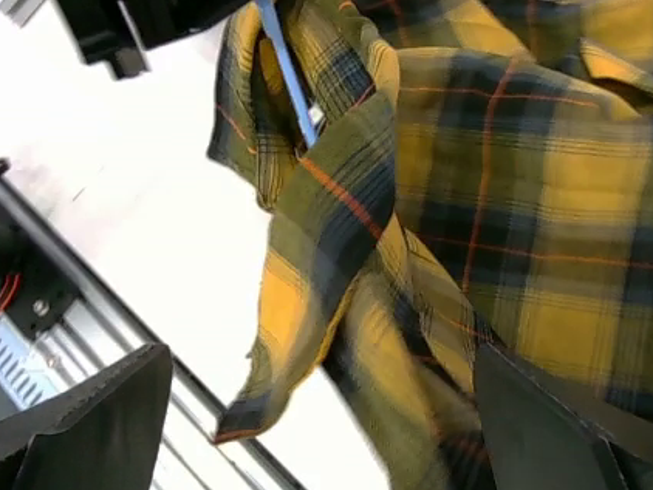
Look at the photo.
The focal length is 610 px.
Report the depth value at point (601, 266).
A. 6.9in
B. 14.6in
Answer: B. 14.6in
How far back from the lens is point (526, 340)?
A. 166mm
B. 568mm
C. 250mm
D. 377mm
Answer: D. 377mm
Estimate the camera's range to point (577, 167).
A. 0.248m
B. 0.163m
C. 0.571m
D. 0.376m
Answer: D. 0.376m
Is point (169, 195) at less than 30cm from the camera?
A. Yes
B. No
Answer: B. No
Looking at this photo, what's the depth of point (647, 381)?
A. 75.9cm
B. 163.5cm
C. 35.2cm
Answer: C. 35.2cm
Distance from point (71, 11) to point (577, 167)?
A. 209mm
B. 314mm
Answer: B. 314mm
